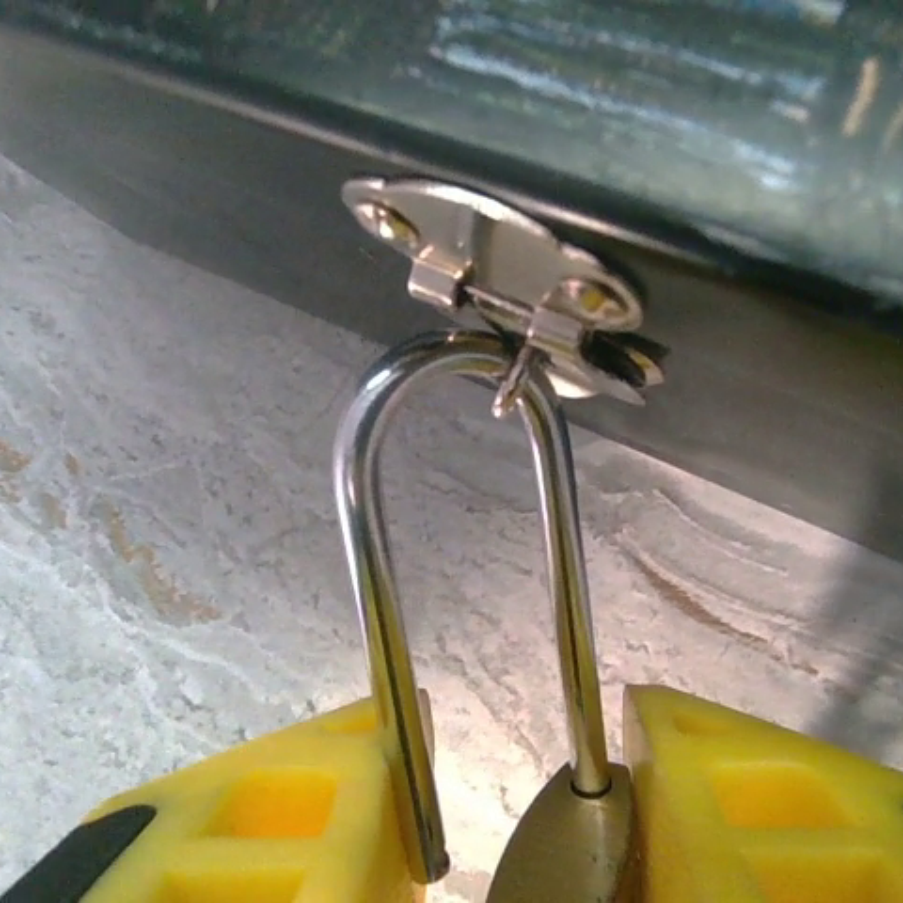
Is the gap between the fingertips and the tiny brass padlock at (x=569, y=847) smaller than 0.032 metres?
Yes.

